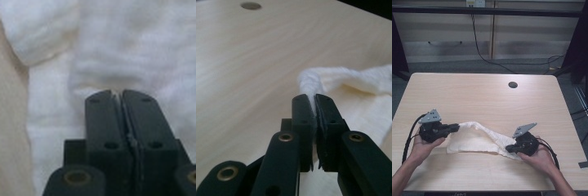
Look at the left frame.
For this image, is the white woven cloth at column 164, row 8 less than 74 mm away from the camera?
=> no
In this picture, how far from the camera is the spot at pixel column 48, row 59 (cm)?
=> Looks like 12.3 cm.
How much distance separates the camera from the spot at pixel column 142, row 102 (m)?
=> 0.089 m or so.
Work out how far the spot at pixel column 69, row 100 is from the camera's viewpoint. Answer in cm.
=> Depth: 10.2 cm.
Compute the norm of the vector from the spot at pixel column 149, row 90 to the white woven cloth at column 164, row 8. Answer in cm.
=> The distance is about 2.4 cm.
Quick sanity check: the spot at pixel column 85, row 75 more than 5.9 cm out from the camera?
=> yes
